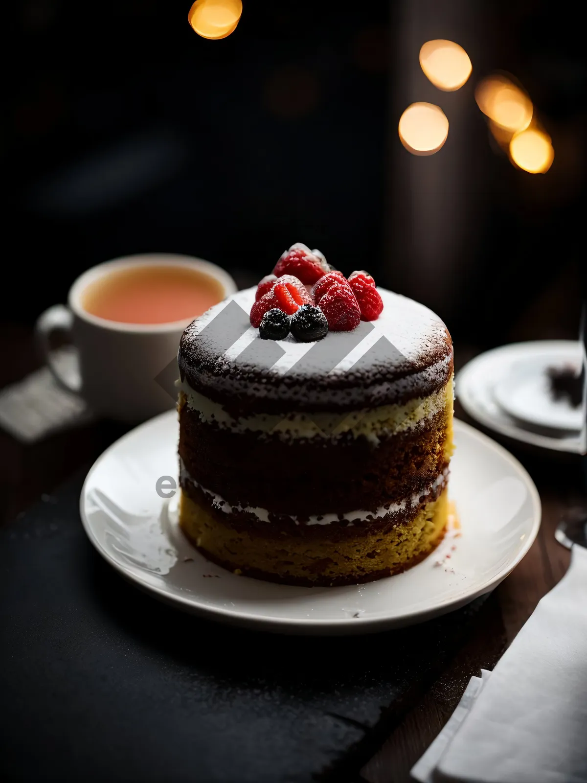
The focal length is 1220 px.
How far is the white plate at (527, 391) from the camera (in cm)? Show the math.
Endpoints: (460, 403), (582, 403)
Real size ≈ 6.7 cm
Apparent size = 582 - 460 = 122 px
Distance from the camera = focal length · real size / apparent size = 1220 · 6.7 / 122 = 67.0 cm
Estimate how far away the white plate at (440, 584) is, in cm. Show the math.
Endpoints: (79, 512), (539, 527)
Real size ≈ 19.9 cm
Apparent size = √((539 - 79)² + (527 - 512)²) = 460 px
Distance from the camera = focal length · real size / apparent size = 1220 · 19.9 / 460 = 52.8 cm
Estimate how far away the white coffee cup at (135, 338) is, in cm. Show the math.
Endpoints: (180, 255), (93, 412)
Real size ≈ 9.5 cm
Apparent size = √((180 - 93)² + (412 - 255)²) = 179 px
Distance from the camera = focal length · real size / apparent size = 1220 · 9.5 / 179 = 64.7 cm
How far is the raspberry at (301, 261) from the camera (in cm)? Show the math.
Endpoints: (284, 251), (328, 271)
Real size ≈ 2.2 cm
Apparent size = √((328 - 284)² + (271 - 251)²) = 48 px
Distance from the camera = focal length · real size / apparent size = 1220 · 2.2 / 48 = 55.9 cm
